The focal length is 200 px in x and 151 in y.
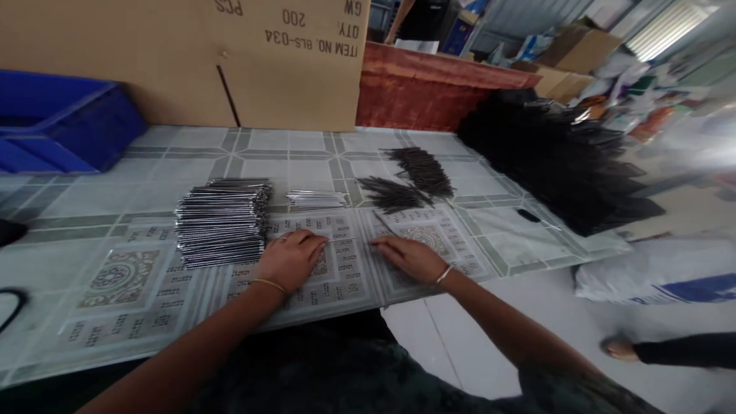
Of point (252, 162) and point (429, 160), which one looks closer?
point (252, 162)

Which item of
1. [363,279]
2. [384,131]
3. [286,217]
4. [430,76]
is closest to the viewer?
[363,279]

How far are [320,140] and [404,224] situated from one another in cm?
43.7

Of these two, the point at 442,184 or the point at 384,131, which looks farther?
the point at 384,131

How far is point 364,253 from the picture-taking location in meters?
0.393

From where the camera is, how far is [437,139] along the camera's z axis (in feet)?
2.603

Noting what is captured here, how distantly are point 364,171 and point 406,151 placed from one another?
0.174 metres

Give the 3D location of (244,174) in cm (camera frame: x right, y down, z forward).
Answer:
(-28.8, -10.2, 47.9)

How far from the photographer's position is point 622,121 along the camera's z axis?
2580 mm

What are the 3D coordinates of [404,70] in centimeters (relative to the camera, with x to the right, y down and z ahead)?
(10.6, -53.2, 56.9)

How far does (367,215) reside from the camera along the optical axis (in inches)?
17.93

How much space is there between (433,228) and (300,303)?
1.061 feet

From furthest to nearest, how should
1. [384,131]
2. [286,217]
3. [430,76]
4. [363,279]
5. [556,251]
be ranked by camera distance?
[384,131]
[430,76]
[556,251]
[286,217]
[363,279]

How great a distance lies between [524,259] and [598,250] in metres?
0.292

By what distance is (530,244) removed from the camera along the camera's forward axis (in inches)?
19.52

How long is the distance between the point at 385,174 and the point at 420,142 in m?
0.310

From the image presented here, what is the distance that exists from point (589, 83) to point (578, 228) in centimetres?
347.4

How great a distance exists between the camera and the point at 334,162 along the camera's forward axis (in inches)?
22.50

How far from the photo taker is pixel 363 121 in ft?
2.319

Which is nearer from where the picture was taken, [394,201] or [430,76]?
[394,201]

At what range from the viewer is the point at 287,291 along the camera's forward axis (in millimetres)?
302

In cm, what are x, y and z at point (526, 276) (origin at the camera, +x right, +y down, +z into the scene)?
(112.3, 65.2, 142.8)

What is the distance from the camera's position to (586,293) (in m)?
1.315
